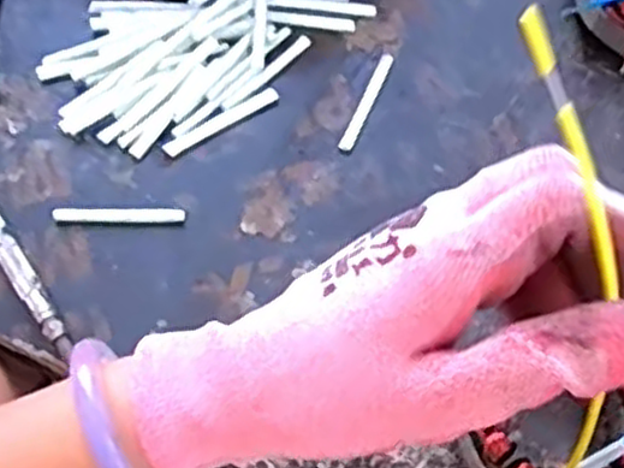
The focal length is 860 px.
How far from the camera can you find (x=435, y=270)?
235 millimetres

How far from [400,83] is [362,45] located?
0.031 metres

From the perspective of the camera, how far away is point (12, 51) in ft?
1.529

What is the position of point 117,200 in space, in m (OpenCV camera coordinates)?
(-0.099, -0.017, 0.438)

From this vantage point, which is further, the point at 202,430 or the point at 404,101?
the point at 404,101

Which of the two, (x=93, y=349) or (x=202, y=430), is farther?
(x=93, y=349)

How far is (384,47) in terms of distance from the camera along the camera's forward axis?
0.483m

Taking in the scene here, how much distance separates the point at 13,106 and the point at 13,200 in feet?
0.182

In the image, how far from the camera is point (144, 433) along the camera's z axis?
250 millimetres

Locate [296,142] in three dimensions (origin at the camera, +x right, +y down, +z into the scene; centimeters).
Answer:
(-0.9, -4.6, 45.3)

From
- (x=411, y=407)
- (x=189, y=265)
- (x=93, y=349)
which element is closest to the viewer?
(x=411, y=407)

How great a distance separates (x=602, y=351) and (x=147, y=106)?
0.961 ft

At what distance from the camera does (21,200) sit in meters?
0.432

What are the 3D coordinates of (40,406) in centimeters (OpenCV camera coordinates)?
(-9.1, 5.7, 28.0)

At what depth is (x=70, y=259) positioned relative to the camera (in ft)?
1.387

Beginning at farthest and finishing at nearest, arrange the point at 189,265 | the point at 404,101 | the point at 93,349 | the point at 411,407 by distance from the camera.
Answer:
1. the point at 404,101
2. the point at 189,265
3. the point at 93,349
4. the point at 411,407

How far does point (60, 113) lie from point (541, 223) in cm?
29.5

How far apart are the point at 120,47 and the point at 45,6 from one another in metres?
0.055

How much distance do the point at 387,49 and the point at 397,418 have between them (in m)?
0.290

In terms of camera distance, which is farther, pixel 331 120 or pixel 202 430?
pixel 331 120

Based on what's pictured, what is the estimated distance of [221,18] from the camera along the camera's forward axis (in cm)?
46.5

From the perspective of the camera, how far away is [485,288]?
0.237 metres

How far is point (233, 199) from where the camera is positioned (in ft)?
1.445
